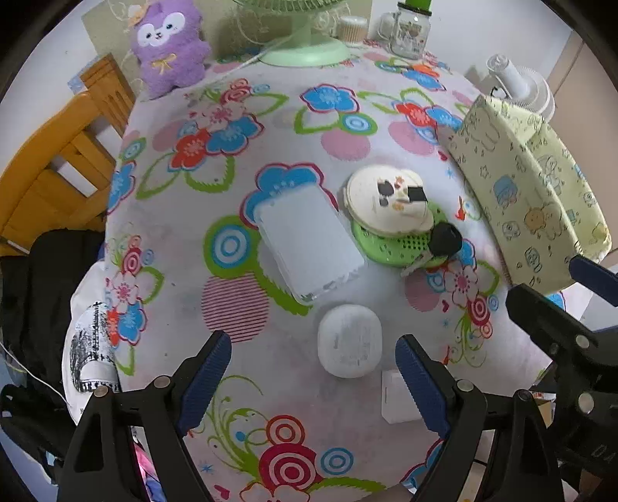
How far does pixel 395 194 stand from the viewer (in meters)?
0.194

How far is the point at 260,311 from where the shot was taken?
183 mm

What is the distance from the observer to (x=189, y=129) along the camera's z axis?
0.249 meters

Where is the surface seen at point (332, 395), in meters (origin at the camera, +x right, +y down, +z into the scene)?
(0.016, 0.096, 0.164)

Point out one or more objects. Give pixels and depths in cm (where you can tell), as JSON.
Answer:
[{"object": "cream panda-face gadget", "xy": [388, 201], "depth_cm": 19.2}, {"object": "small round white case", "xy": [349, 350], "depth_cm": 15.8}, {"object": "wooden chair", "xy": [58, 154]}, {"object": "white power bank", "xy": [309, 243], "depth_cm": 16.7}, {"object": "yellow cartoon-print box", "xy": [529, 185]}, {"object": "green perforated disc", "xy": [398, 243], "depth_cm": 19.2}]

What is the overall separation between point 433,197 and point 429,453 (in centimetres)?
25.0

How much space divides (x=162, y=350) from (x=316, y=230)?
167 millimetres

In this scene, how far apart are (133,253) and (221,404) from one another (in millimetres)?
172

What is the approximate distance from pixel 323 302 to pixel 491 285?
17.1 cm

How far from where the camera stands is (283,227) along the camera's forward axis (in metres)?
0.171

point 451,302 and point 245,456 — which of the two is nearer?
point 245,456

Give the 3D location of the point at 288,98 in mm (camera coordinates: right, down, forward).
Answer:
(-32, -235, 264)

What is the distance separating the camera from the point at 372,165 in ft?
0.739

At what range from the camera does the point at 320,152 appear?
23.0cm

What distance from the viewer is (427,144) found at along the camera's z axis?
24.0cm

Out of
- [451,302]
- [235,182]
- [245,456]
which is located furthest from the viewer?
[235,182]

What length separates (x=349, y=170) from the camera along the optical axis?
0.223 m

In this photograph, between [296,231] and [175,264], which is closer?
[296,231]
